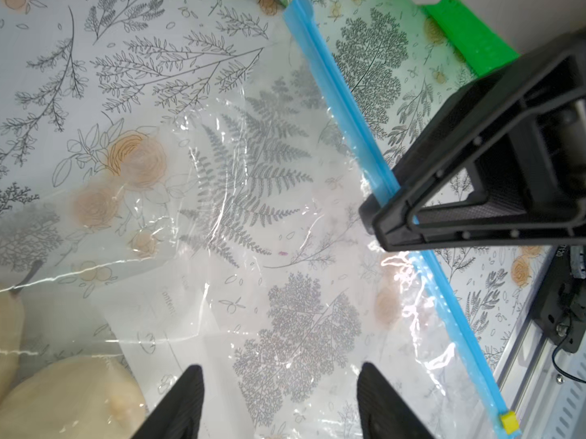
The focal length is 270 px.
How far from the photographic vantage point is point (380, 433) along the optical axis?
78mm

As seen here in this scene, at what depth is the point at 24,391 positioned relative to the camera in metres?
0.131

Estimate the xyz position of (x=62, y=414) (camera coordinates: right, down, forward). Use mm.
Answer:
(-114, 90, 126)

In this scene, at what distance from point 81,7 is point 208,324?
238 mm

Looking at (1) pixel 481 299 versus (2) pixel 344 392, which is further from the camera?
(1) pixel 481 299

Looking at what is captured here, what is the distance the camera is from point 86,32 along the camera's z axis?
19.1cm

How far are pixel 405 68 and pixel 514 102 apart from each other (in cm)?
22.2

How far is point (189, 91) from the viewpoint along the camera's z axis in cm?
21.3

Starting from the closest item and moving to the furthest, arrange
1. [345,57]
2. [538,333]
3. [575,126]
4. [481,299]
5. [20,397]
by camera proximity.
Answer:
[575,126] → [20,397] → [345,57] → [481,299] → [538,333]

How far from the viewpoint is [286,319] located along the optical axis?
0.222 metres

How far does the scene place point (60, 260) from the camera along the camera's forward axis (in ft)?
0.568

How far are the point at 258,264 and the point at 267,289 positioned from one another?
0.065ft

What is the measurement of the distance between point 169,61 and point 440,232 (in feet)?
0.721

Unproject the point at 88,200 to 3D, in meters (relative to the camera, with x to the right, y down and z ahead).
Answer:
(-0.143, -0.012, 0.182)

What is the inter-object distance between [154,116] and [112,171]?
0.050 metres

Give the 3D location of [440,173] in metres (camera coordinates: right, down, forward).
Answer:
(0.055, -0.016, 0.107)

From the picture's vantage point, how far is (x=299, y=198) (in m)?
0.235

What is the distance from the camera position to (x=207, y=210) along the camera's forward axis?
20.9 centimetres

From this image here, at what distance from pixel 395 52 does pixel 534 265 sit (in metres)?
0.268

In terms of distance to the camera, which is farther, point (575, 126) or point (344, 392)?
point (344, 392)

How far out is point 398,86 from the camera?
0.283 meters

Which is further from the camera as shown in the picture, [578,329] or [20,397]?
[578,329]

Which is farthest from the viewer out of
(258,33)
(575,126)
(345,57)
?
(345,57)
